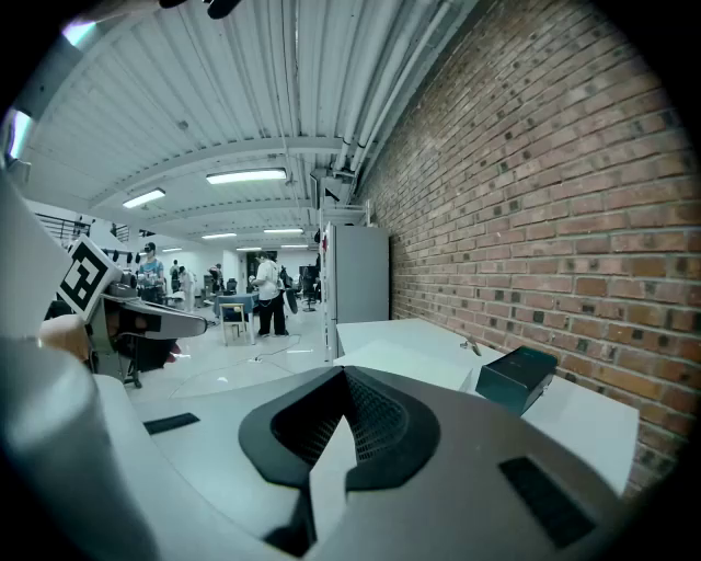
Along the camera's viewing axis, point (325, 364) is 1.82 metres out.
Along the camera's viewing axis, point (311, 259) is 4.04 metres out.
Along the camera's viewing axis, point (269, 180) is 2.56 metres out.
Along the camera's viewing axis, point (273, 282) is 2.53 metres out.
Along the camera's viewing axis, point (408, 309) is 1.30 metres out.
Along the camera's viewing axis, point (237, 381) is 1.35 metres out.
